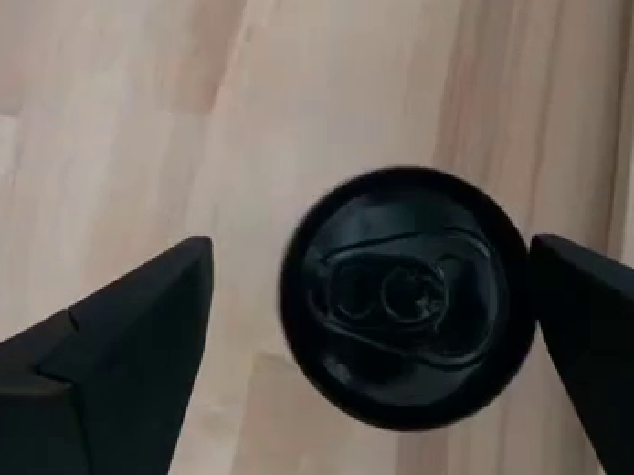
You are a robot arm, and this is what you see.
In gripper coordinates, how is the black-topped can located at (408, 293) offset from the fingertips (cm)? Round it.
right: 1 centimeter; down: 1 centimeter; forward: 0 centimeters
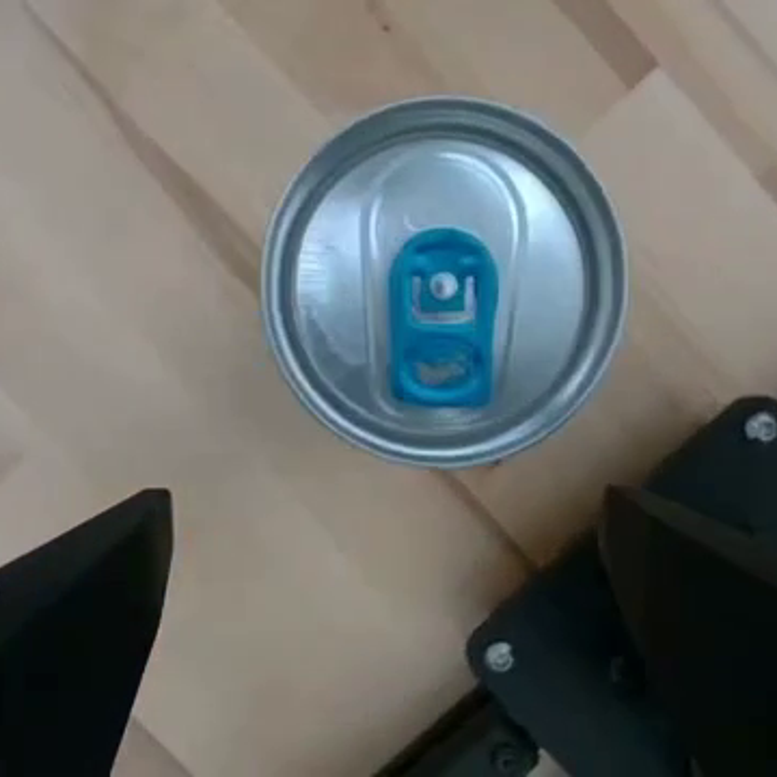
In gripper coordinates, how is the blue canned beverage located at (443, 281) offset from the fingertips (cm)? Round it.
right: 1 centimeter; up: 4 centimeters; forward: 0 centimeters
